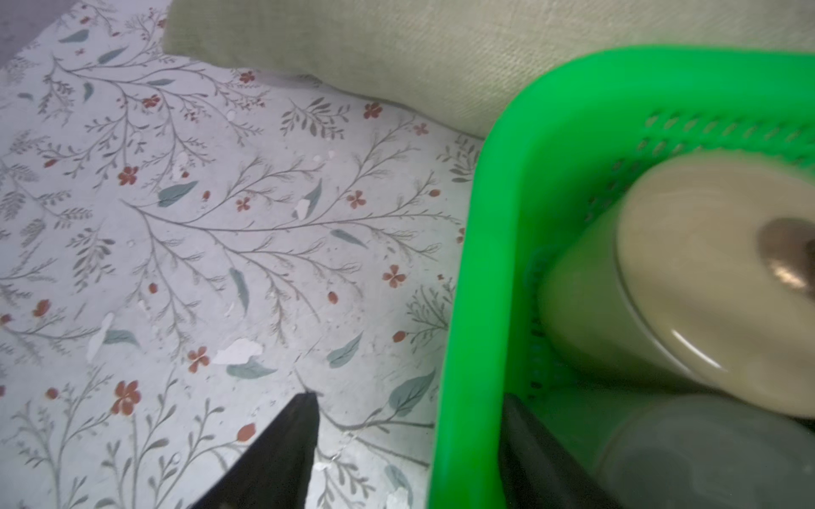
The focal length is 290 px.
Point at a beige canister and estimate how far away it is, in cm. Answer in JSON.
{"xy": [706, 299], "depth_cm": 8.2}
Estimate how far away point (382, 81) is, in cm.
18.8
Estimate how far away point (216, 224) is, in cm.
21.3
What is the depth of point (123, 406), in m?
0.174
